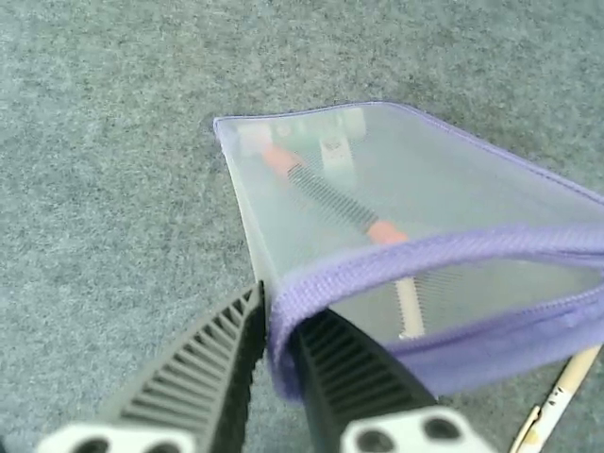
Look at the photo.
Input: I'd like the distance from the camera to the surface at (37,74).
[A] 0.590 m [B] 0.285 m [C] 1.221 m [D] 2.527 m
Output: [B]
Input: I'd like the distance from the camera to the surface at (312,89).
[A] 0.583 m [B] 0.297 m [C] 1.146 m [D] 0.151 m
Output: [B]
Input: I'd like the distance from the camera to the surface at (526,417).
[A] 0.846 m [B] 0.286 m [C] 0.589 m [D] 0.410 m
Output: [B]
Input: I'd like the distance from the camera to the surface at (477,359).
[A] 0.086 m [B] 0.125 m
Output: [B]
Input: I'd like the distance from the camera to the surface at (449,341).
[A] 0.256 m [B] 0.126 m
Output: [B]
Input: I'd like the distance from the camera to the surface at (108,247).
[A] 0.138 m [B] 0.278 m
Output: [B]
